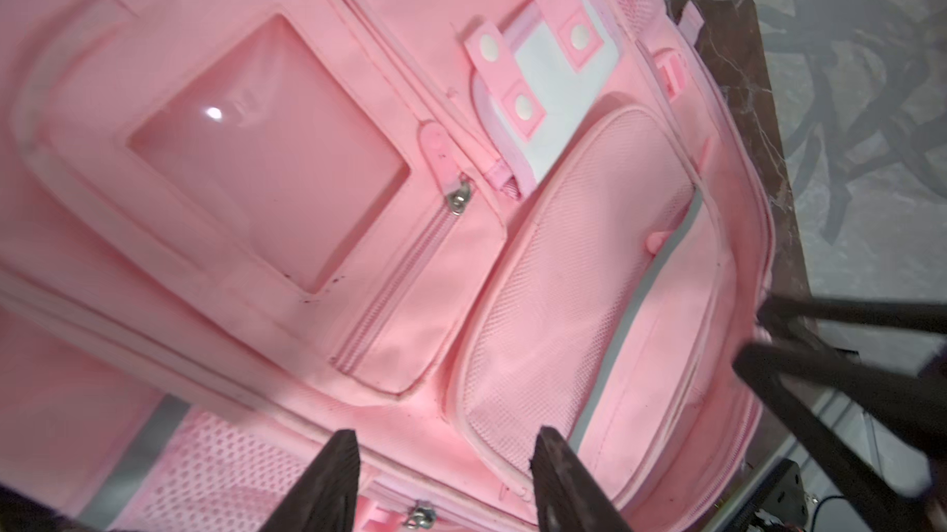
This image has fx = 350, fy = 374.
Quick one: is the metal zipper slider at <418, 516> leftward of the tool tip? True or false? true
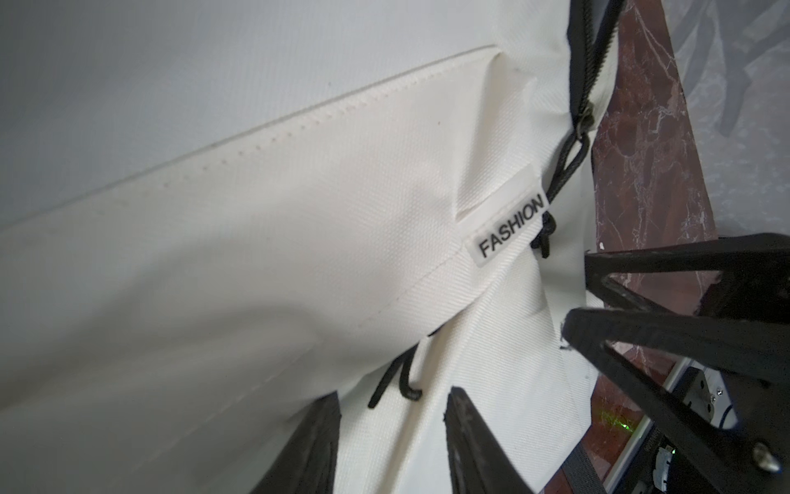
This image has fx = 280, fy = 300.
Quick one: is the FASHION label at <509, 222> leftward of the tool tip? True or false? false
